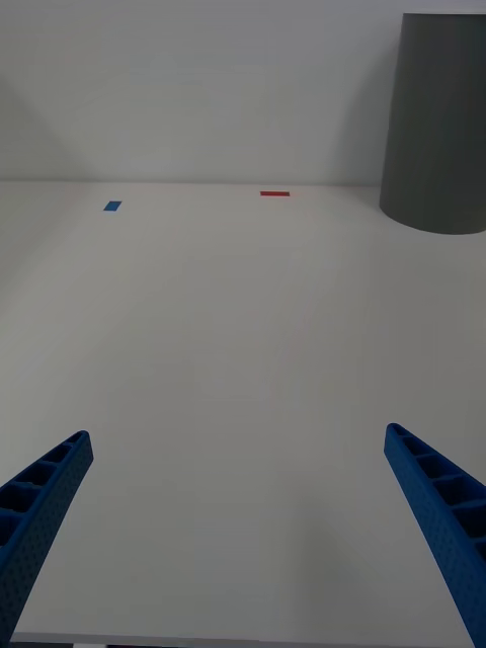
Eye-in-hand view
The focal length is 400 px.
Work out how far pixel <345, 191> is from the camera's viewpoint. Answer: Its depth is about 61.4 cm.
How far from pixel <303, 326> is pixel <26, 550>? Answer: Roughly 28.5 cm in a straight line.
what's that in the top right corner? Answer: a dark gray cylindrical object
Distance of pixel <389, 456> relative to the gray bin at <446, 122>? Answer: Somewhere around 42.2 cm.
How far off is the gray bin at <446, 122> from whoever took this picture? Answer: Maybe 42.4 cm.
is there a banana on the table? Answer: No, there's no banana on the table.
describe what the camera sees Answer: A mostly empty white surface against a white wall, with a dark gray cylinder at the back right, small blue and red marks near the back, and two blue gripper fingers in the foreground.
